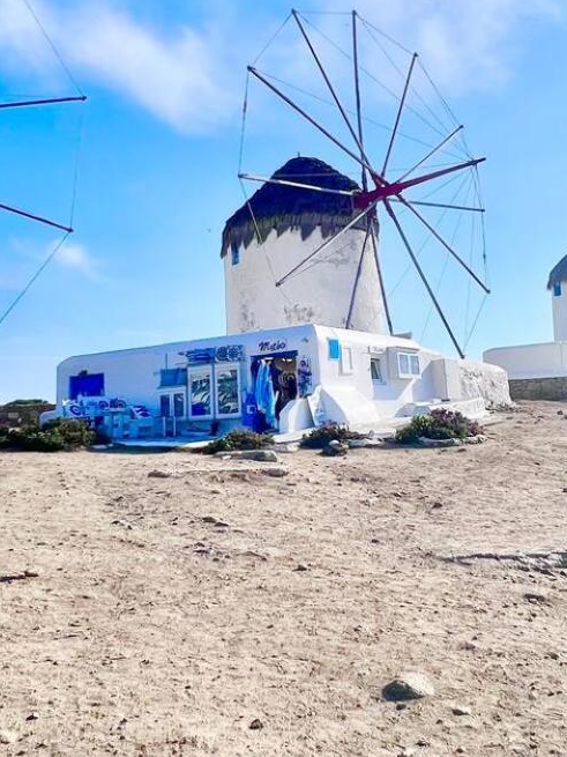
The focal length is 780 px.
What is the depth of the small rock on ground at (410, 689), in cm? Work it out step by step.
Edge pixels: (380, 694), (432, 686)
Physical size ≈ 30.4 cm
Size in the image = √((432 − 380)² + (694 − 686)²) = 53 px
Distance = focal length × physical size / size in the image = 780 × 30.4 / 53 = 447.4 cm
